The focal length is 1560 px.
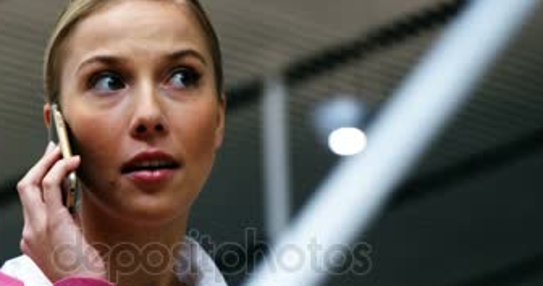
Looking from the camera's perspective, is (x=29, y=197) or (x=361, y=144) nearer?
(x=29, y=197)

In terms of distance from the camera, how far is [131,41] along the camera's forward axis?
1.91 metres

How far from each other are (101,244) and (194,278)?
0.18 metres

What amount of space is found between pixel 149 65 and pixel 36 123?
14054 millimetres

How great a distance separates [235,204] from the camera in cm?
1860

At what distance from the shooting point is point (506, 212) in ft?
67.0

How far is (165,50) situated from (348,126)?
13.7 m

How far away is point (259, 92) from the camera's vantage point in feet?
51.8

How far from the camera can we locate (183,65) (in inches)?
76.0

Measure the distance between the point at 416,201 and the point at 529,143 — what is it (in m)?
1.92

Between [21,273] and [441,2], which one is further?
[441,2]

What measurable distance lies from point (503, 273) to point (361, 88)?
765cm

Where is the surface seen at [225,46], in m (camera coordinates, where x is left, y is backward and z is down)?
(0.43, -14.62, -0.91)

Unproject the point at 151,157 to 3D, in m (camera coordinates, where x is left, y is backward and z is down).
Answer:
(0.14, -1.87, 0.02)

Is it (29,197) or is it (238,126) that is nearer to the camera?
(29,197)

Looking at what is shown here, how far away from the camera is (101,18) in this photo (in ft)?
6.31

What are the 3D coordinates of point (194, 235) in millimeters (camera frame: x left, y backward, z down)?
(135, -2740, 162)

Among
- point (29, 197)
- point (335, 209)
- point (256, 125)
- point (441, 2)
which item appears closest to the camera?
point (29, 197)

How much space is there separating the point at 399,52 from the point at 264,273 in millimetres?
5887

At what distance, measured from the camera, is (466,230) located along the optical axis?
20826mm

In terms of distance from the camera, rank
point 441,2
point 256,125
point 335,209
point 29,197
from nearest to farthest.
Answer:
point 29,197 < point 335,209 < point 441,2 < point 256,125

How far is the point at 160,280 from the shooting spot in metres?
2.02

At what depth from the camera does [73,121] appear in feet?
6.21
